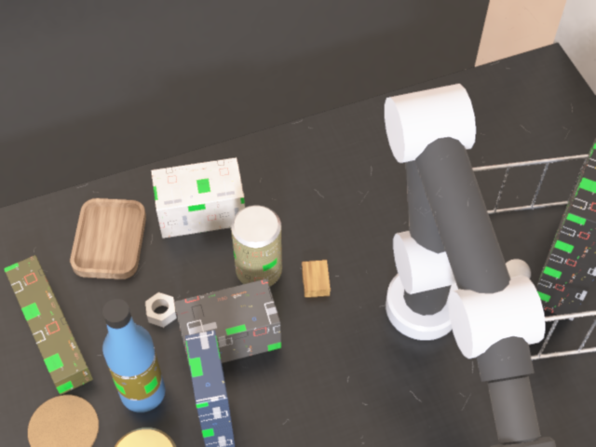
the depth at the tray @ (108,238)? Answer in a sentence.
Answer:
The picture puts the tray @ (108,238) at a depth of 1.43 m.
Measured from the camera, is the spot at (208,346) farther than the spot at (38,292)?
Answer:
No
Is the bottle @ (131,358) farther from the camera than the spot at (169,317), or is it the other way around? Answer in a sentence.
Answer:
Looking at the bottle @ (131,358) and the spot at (169,317), the one further back is the spot at (169,317).
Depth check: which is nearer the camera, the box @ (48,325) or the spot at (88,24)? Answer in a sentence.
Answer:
Checking the box @ (48,325) against the spot at (88,24), the one with less depth is the box @ (48,325).
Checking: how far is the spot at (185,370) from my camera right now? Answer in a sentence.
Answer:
Along the camera's viewing axis, the spot at (185,370) is 1.32 m out.
